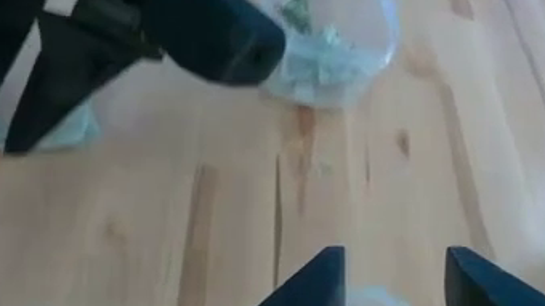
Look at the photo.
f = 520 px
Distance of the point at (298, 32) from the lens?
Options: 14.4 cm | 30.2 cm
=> 30.2 cm
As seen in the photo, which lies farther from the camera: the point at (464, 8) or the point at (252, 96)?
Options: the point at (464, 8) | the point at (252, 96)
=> the point at (464, 8)
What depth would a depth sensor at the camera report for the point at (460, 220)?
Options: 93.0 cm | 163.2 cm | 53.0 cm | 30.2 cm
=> 30.2 cm
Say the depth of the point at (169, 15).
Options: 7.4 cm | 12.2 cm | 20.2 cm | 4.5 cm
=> 20.2 cm
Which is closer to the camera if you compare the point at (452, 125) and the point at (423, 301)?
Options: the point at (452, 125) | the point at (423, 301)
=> the point at (423, 301)
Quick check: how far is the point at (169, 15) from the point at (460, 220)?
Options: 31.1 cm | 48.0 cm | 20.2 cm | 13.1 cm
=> 20.2 cm
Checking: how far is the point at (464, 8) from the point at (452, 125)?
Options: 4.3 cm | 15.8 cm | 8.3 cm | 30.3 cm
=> 15.8 cm
